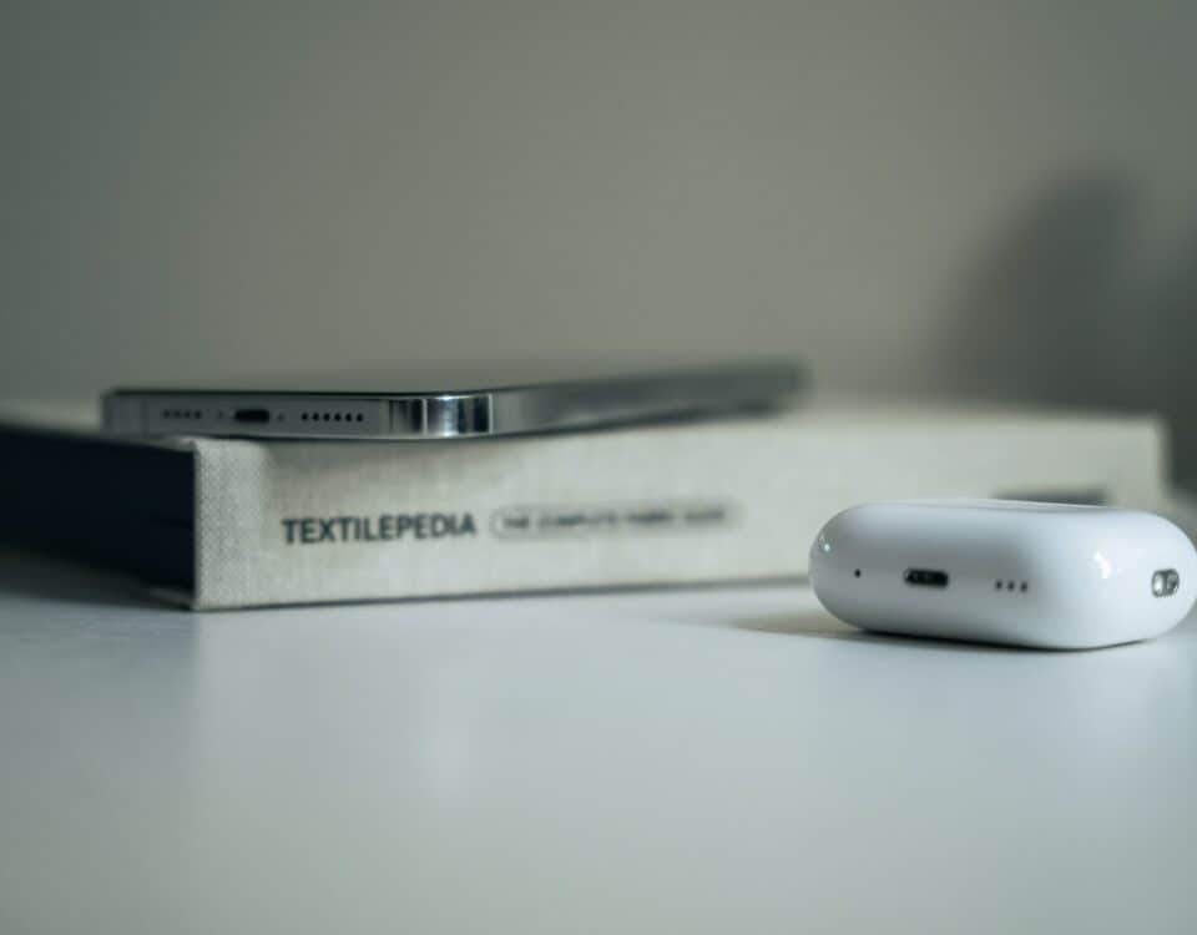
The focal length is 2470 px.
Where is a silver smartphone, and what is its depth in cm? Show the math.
Position in the image: (453, 404)
Opposite edges: (104, 419), (802, 384)
Size in the image = sqrt((802 - 104)^2 + (419 - 384)^2) = 699 px
Physical size: about 12.9 cm
Distance = focal length * physical size / size in the image = 2470 * 12.9 / 699 = 45.6 cm
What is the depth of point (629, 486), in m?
0.474
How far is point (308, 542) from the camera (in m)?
0.450
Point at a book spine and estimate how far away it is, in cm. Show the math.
Position in the image: (605, 501)
Opposite edges: (201, 539), (1158, 456)
Size in the image = sqrt((1158 - 201)^2 + (539 - 456)^2) = 961 px
Physical size: about 18.3 cm
Distance = focal length * physical size / size in the image = 2470 * 18.3 / 961 = 47.0 cm
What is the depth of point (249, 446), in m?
0.445
